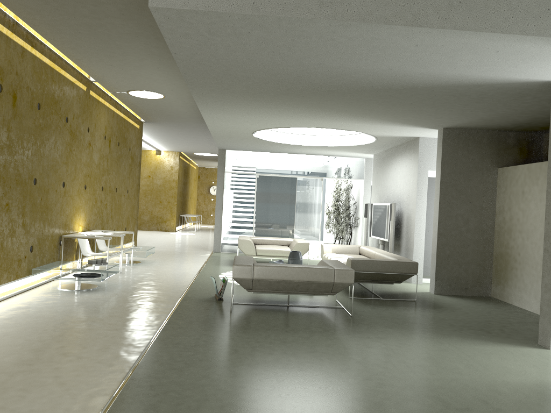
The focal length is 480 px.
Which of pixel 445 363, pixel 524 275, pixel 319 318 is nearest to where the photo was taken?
pixel 445 363

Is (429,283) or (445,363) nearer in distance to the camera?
(445,363)

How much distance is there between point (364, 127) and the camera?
317 inches

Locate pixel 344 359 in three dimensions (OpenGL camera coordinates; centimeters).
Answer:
(59, -132, -413)

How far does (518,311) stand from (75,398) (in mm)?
5948

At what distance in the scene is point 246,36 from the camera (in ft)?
13.1

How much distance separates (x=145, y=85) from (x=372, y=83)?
4.69m

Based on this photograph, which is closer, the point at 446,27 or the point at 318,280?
the point at 446,27

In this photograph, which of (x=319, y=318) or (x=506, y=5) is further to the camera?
(x=319, y=318)

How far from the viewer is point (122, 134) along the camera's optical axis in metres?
10.6

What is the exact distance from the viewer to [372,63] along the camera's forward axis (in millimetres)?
4535

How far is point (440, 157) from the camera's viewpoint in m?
7.74

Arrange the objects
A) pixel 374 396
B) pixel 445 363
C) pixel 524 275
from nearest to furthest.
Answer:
pixel 374 396 → pixel 445 363 → pixel 524 275

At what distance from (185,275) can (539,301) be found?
5.50 metres

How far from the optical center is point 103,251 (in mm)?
9407

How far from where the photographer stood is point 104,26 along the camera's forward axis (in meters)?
5.60

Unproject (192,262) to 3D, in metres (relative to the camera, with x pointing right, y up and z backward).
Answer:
(-1.75, -1.19, -10.10)

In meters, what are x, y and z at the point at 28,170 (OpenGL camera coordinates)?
(-3.18, 0.46, -6.15)

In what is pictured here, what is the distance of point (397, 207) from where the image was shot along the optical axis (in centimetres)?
983

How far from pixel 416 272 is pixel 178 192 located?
1424cm

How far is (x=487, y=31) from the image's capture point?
3632mm

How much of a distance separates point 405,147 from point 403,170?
47 cm

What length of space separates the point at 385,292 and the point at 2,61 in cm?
614
